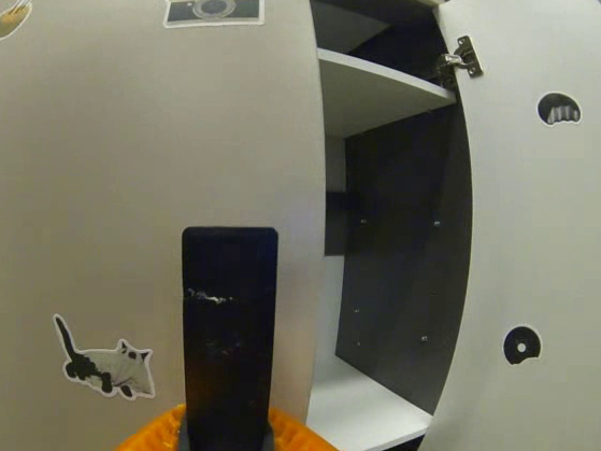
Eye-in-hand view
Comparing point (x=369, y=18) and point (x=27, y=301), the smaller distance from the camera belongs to point (x=27, y=301).
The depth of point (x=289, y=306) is 147 mm.
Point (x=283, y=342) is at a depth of 147 mm.
